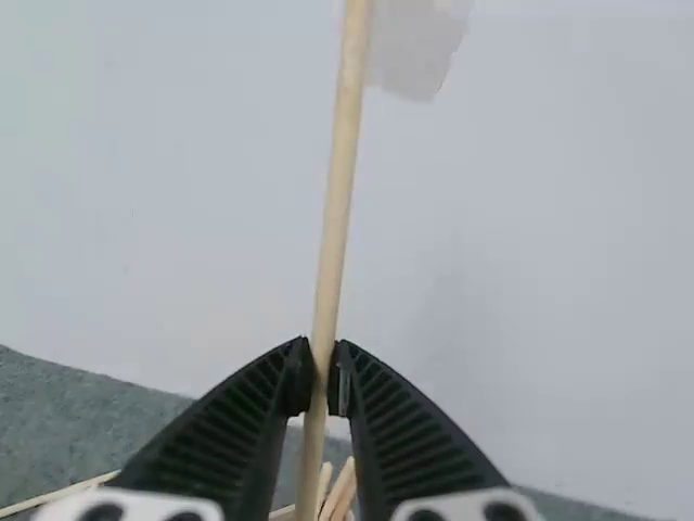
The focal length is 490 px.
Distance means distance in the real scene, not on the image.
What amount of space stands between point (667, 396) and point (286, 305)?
1.123 ft

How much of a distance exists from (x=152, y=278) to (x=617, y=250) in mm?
380

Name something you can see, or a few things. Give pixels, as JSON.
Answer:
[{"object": "single chopstick", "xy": [342, 164]}]

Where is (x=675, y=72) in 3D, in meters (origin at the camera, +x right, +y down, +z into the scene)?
(0.203, -0.121, 0.313)

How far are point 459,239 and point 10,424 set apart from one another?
1.299 ft

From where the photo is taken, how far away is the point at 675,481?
47.7cm

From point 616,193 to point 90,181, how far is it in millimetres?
398

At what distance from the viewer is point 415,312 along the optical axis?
410mm

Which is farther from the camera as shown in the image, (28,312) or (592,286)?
(28,312)

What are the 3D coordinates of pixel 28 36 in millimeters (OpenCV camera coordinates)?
(-234, -160, 346)

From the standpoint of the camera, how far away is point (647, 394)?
1.409 feet

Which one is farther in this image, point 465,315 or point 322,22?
point 465,315

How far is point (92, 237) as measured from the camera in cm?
41.9

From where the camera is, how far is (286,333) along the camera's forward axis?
0.441 m

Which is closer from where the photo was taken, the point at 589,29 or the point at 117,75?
the point at 589,29

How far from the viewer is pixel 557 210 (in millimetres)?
355

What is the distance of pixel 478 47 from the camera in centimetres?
32.0

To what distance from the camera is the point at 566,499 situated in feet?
1.598
